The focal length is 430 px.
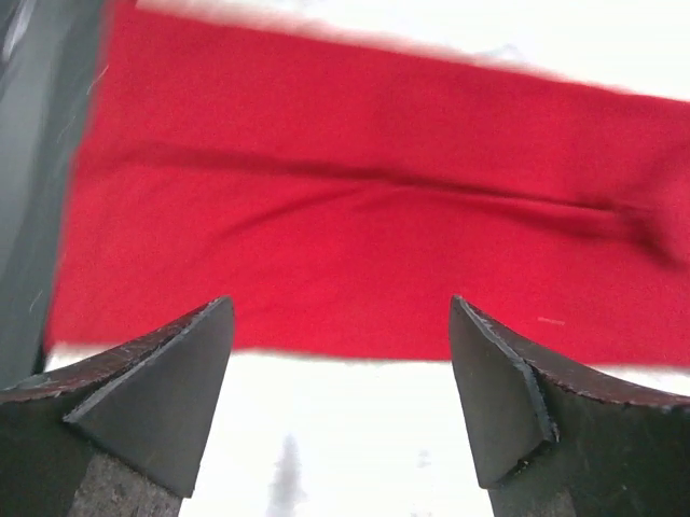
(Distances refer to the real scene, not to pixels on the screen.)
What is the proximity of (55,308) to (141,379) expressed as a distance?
0.238m

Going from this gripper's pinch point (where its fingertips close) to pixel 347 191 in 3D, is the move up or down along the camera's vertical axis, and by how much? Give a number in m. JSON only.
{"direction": "up", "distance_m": 0.067}

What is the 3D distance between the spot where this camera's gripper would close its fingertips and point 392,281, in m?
0.166

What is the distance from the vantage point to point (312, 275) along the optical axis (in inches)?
11.90

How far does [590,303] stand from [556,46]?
0.728 feet

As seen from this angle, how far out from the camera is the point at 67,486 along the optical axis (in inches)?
2.64

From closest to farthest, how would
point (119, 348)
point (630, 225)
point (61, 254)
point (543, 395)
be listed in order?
point (543, 395) → point (119, 348) → point (61, 254) → point (630, 225)

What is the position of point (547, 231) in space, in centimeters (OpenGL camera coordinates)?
(15.3, 2.0, -33.4)

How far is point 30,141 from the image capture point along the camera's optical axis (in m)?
0.282

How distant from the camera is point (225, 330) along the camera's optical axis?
0.462 ft

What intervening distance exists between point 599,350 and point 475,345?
0.895 feet

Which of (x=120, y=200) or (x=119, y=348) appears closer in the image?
(x=119, y=348)

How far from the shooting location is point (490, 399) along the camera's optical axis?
10.2 centimetres

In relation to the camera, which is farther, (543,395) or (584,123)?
(584,123)

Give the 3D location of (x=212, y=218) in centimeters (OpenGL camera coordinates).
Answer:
(-9.8, 2.7, -29.4)

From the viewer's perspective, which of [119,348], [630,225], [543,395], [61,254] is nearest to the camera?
[543,395]

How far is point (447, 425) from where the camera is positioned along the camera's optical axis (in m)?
0.309

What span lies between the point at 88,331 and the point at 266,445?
0.139 m

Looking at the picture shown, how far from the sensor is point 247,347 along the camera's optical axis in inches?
11.41

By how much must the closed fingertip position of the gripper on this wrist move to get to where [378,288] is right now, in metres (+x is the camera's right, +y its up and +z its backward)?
(0.024, -0.005, -0.160)

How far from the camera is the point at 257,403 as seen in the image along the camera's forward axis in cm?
28.8

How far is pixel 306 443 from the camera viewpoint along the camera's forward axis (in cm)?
29.0

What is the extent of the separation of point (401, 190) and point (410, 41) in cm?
12.6

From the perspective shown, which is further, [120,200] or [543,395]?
[120,200]

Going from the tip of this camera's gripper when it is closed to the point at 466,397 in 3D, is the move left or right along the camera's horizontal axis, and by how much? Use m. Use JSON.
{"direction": "right", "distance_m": 0.038}

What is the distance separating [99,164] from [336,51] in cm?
19.0

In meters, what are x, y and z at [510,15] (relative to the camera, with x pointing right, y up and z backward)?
(0.135, 0.207, -0.361)
